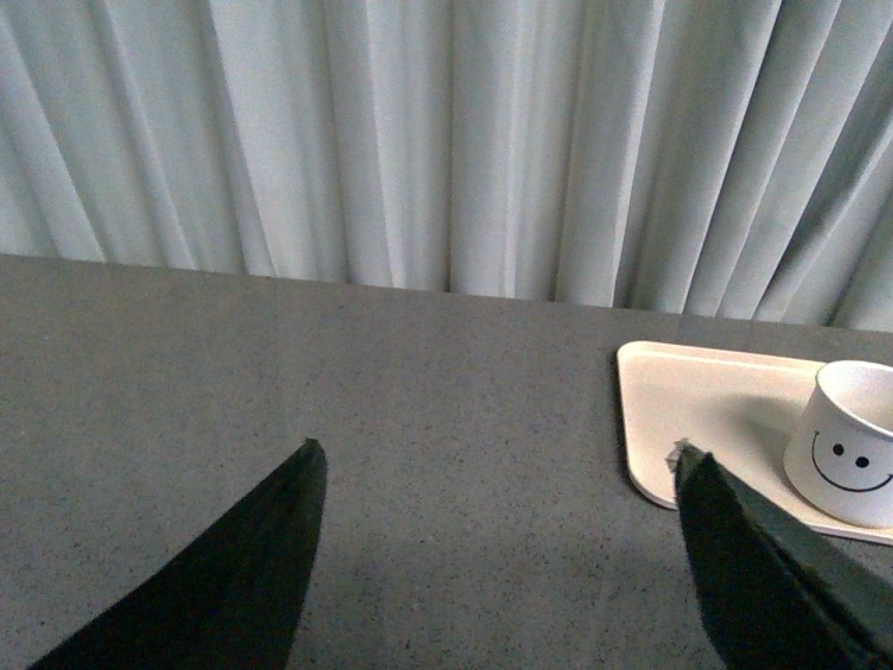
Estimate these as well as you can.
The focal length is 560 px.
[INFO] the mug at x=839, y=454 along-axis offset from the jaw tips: 8.3 inches
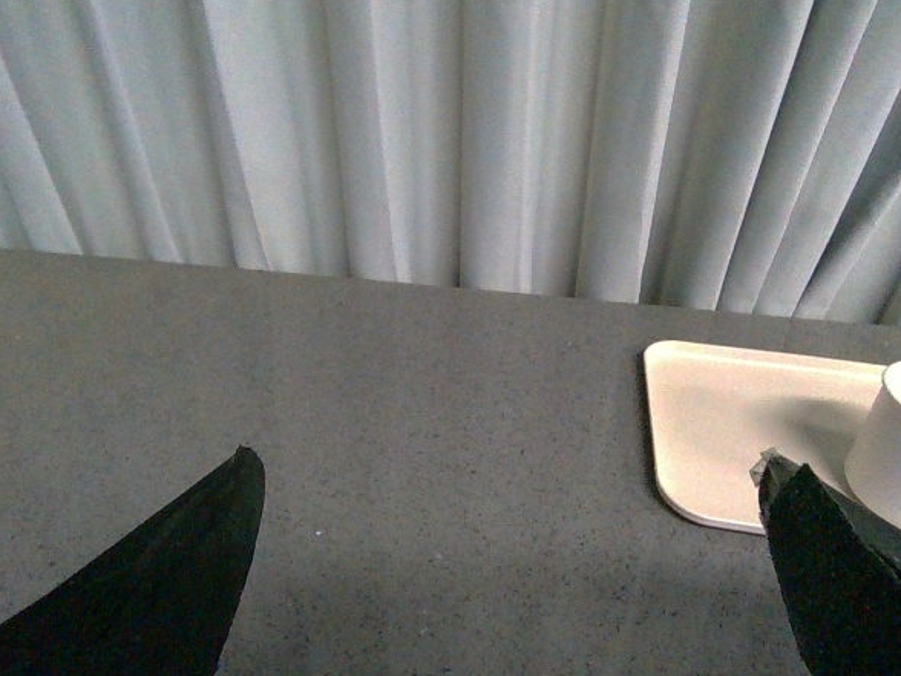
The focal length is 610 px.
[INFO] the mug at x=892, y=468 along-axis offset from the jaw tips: 8.2 inches
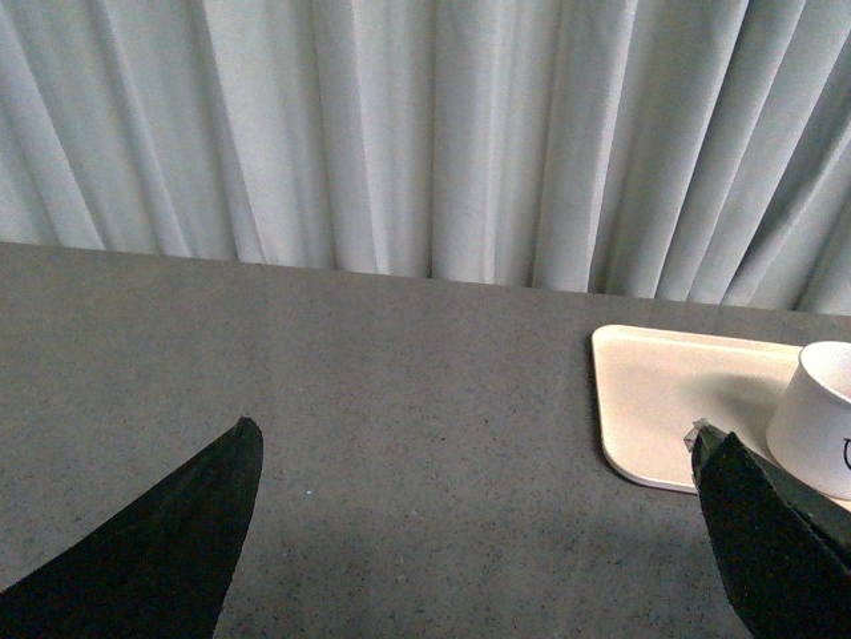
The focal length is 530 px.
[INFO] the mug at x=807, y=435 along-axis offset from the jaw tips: 8.2 inches
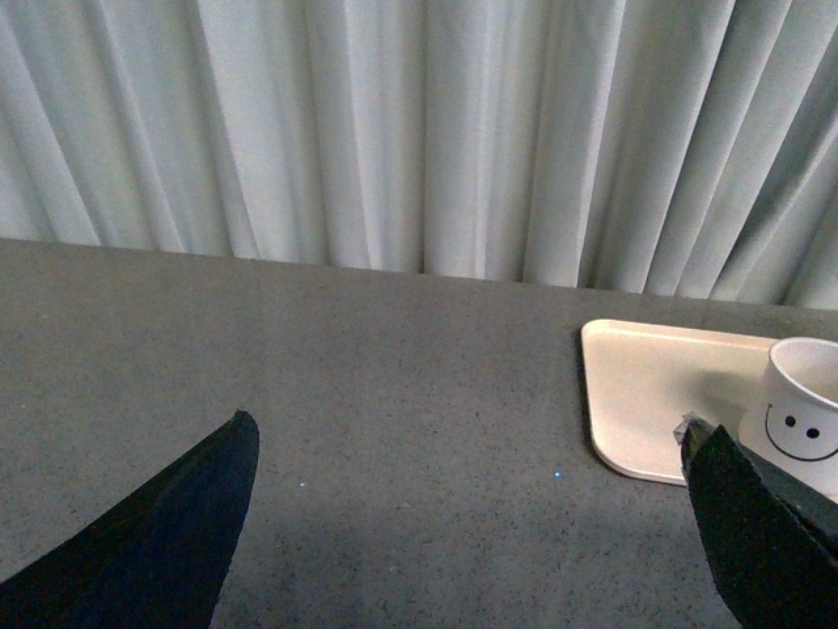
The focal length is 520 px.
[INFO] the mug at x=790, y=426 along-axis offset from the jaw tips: 8.3 inches
